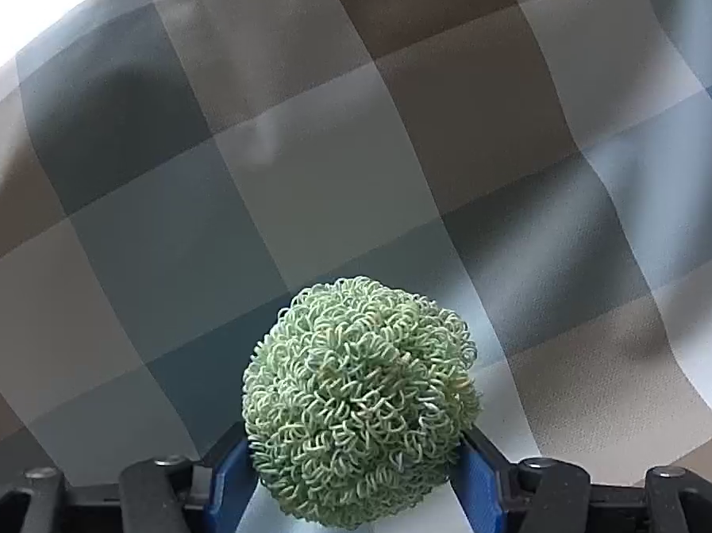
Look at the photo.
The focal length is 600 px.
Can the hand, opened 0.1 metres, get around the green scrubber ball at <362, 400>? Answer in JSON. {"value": true}
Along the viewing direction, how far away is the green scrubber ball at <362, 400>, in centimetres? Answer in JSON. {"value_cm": 11.5}
